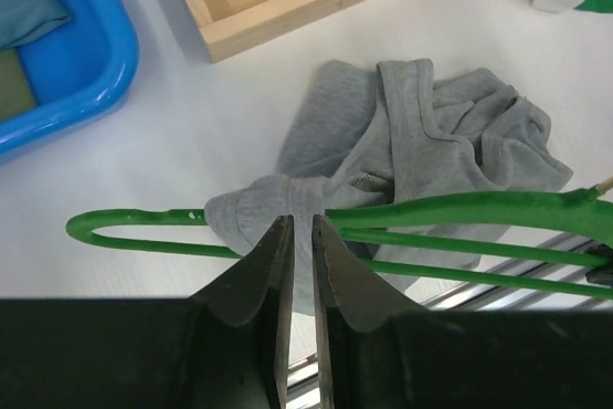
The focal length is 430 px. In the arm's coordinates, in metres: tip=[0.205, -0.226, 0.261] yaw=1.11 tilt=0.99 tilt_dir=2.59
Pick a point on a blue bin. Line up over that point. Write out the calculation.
Blue bin: pixel (117, 71)
Going straight down, the gripper lands at: (269, 221)
Offset right in the image ≈ -0.101 m
Offset up in the image ≈ 0.094 m
Image right, in the arm's axes = (cos(yaw), sin(yaw)) = (cos(1.11), sin(1.11)) = (0.445, 0.896)
Image up, in the arm's axes = (-sin(yaw), cos(yaw)) = (-0.896, 0.445)
Move = offset right × image right + offset up × image up = -0.101 × (0.445, 0.896) + 0.094 × (-0.896, 0.445) = (-0.129, -0.049) m
Goal = tip + move = (0.205, -0.226) + (-0.129, -0.049) = (0.076, -0.275) m
Length of the move = √((-0.129)² + (-0.049)²) = 0.138 m
Lined up before moving (within 0.02 m)? 0.138 ≥ 0.02, so no
